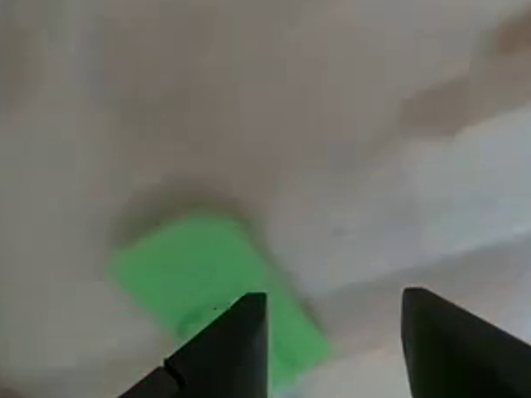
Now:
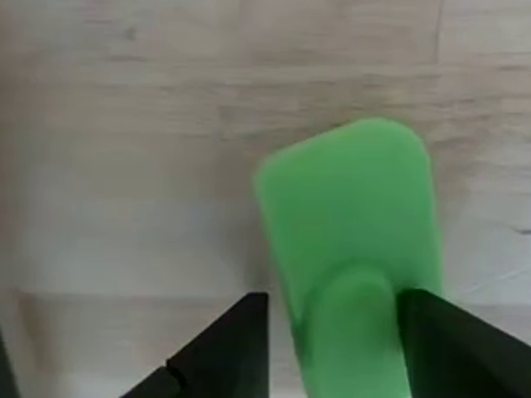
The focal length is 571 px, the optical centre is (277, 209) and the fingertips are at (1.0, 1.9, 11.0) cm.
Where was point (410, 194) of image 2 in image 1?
[235, 252]
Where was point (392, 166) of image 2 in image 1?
[216, 239]
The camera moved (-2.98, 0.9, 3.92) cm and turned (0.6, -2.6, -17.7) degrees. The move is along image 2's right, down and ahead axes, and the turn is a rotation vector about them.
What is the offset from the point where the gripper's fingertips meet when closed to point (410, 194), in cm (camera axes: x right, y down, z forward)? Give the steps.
Match in image 1: (235, 252)
Lens distortion: small
Corrected for the turn = (235, 252) rotated by (-0.6, 2.6, 17.7) degrees = (249, 247)
Disparity in x = 249 − 410 = -161 px
Pixels from centre = 249 − 277 = -28 px
Depth = (focal length × move right − pixels from centre × move ahead) / disparity = (571 × (-2.98) − (-28) × 3.92) / (-161) = (-1701.58 − (-109.76)) / (-161) = -1591.82 / (-161) = 9.9 cm
Right of the camera = (x − centre x) × depth / focal length = (410 − 277) × 9.9 / 571 = 2.3 cm
Down from the camera = (y − centre y) × depth / focal length = (194 − 209) × 9.9 / 571 = -0.3 cm
From the fingertips = (right, down, depth) − fingertips = (2.3, -0.3, 9.9) − (1.0, 1.9, 11.0) = (1.3, -2.2, -1.1) cm
Is that point where the fingertips would close? no
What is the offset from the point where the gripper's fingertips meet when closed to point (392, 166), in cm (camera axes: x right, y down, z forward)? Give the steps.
Match in image 1: (216, 239)
Lens distortion: small
Corrected for the turn = (216, 239) rotated by (-0.6, 2.6, 17.7) degrees = (235, 229)
Disparity in x = 235 − 392 = -157 px
Pixels from centre = 235 − 277 = -42 px
Depth = (focal length × move right − pixels from centre × move ahead) / disparity = (571 × (-2.98) − (-42) × 3.92) / (-157) = (-1701.58 − (-164.64)) / (-157) = -1536.94 / (-157) = 9.8 cm
Right of the camera = (x − centre x) × depth / focal length = (392 − 277) × 9.8 / 571 = 2.0 cm
Down from the camera = (y − centre y) × depth / focal length = (166 − 209) × 9.8 / 571 = -0.7 cm
From the fingertips = (right, down, depth) − fingertips = (2.0, -0.7, 9.8) − (1.0, 1.9, 11.0) = (1.0, -2.6, -1.2) cm
Is that point where the fingertips would close? no
